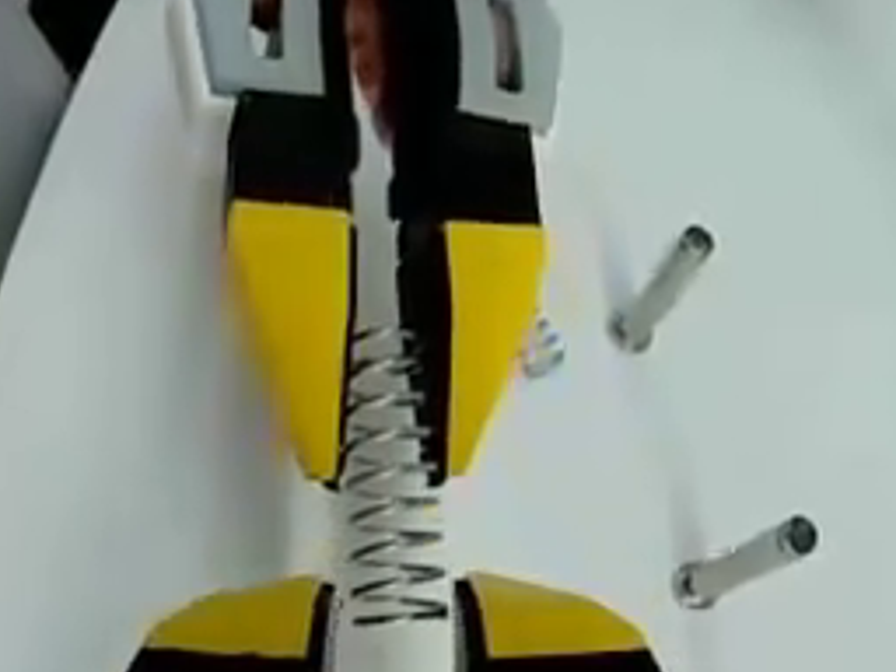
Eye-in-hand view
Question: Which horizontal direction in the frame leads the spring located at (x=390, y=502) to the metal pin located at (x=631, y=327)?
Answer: right

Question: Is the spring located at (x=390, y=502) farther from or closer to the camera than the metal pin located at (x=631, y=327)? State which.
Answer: closer

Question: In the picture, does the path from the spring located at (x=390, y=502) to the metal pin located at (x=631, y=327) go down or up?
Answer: up

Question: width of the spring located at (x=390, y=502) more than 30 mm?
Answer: no

